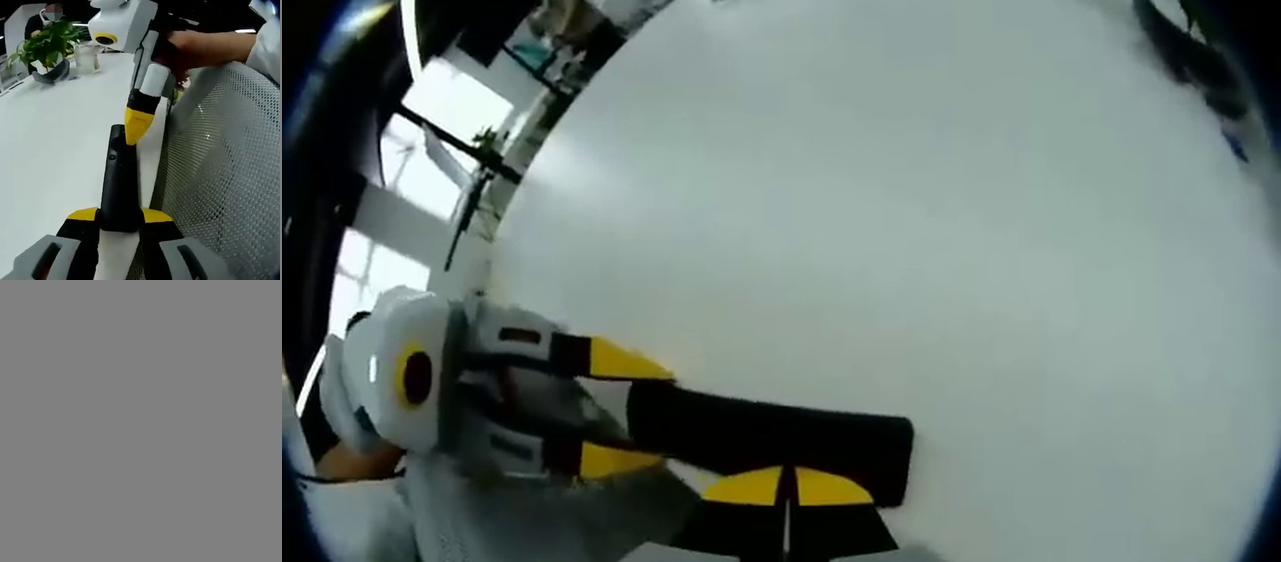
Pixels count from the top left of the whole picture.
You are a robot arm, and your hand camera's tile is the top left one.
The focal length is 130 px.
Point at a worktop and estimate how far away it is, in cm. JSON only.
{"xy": [22, 170], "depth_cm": 16.6}
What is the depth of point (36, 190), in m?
0.144
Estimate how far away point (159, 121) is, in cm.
23.7
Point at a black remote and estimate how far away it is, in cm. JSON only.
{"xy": [119, 182], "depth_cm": 13.5}
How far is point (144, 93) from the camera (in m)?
0.103
